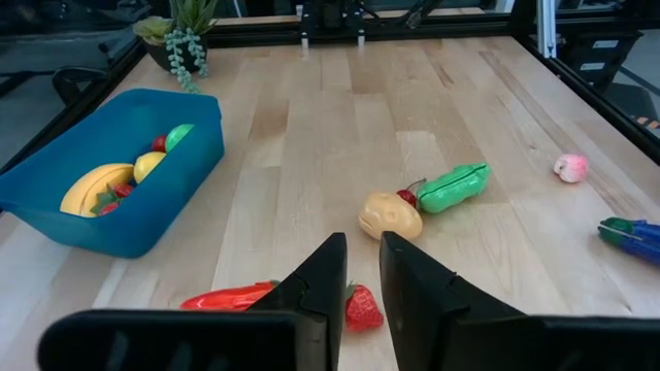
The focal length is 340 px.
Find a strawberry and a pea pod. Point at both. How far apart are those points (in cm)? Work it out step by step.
Strawberry: at (363, 312), depth ≈ 23.3 cm
Pea pod: at (459, 184), depth ≈ 31.5 cm
Difference across the image ≈ 13.3 cm
Depth difference = 31.5 − 23.3 = 8.2 cm
Straight-line distance = √(difference across the image² + depth difference²) = √(13.3² + 8.2²) = 15.6 cm
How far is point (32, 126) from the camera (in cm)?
200.0
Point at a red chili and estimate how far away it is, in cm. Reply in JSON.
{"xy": [230, 299], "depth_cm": 23.7}
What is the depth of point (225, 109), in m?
0.479
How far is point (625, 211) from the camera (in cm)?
31.9
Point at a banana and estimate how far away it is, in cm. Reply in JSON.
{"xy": [113, 174], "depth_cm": 33.9}
